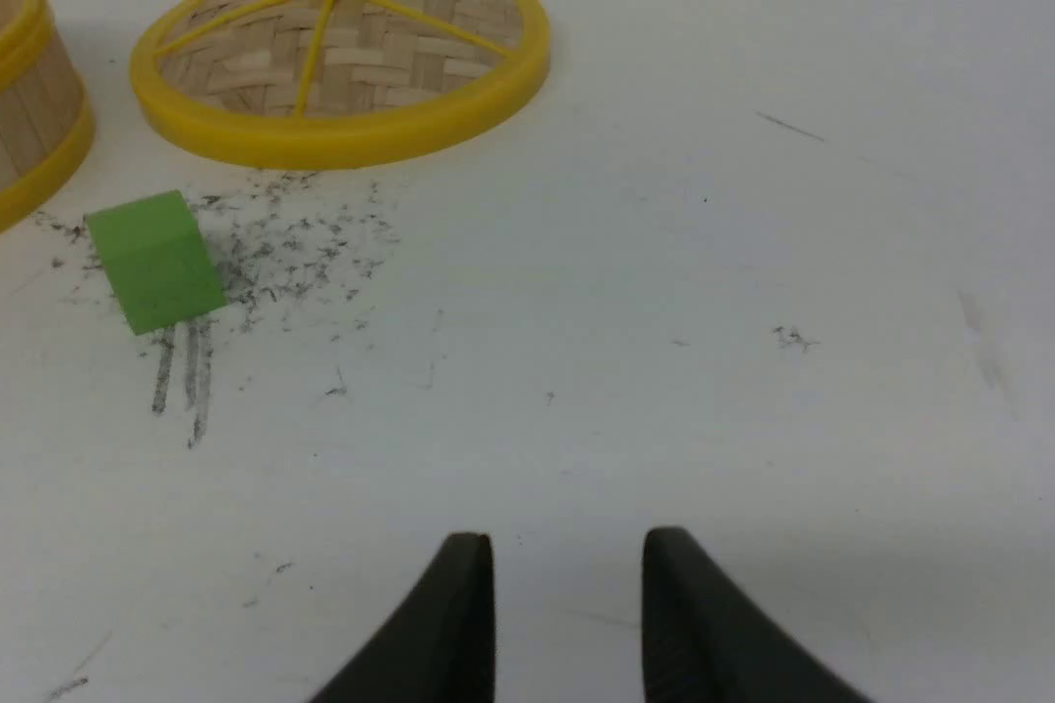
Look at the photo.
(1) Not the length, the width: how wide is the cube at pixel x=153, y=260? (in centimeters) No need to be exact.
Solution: The cube at pixel x=153, y=260: about 3 centimeters.
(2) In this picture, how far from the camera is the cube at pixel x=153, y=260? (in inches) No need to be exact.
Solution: Its depth is about 11 inches.
